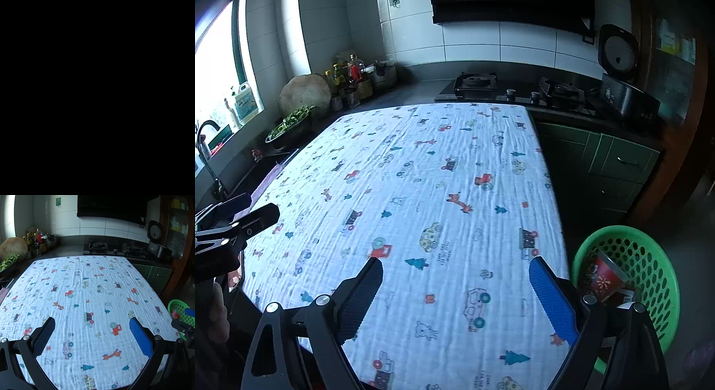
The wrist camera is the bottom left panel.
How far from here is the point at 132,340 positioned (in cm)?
23.6

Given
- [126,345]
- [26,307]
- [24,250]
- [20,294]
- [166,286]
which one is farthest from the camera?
[166,286]

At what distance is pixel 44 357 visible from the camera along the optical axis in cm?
17.4

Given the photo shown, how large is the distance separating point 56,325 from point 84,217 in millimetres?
1220

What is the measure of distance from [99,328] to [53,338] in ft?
0.468

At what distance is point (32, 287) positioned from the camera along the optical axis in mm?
385

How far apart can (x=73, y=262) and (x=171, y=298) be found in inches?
55.37

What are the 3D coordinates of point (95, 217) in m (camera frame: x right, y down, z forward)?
(-0.005, -0.947, 0.891)

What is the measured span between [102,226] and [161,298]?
1.340m

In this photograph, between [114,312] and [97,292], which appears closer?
[114,312]

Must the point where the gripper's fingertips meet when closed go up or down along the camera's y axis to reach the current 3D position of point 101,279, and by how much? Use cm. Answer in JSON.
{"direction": "up", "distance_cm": 9.7}

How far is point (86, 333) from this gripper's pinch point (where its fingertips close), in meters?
0.148

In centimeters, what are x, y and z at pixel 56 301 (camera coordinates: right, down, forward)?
(-15.8, 3.5, 33.1)

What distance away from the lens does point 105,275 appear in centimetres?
49.2

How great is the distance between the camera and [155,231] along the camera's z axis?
84.8cm

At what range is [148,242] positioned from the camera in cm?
113.3

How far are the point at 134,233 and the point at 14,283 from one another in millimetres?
1469

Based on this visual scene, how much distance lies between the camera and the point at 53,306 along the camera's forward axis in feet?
1.024

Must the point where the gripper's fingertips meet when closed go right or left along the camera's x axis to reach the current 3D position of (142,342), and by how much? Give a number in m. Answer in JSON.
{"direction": "right", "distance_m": 0.053}

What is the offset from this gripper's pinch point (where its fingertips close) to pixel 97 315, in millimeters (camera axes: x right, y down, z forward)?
(7, 41, 170)

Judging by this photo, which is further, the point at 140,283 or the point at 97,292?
the point at 140,283

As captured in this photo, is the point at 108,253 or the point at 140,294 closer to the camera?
the point at 140,294

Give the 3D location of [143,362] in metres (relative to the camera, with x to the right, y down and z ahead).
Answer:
(0.133, 0.195, 0.182)

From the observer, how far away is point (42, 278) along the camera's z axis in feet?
1.462

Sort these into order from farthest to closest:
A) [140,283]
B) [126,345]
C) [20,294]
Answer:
1. [140,283]
2. [20,294]
3. [126,345]

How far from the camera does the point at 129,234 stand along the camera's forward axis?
1064 mm

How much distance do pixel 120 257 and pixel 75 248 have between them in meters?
0.527
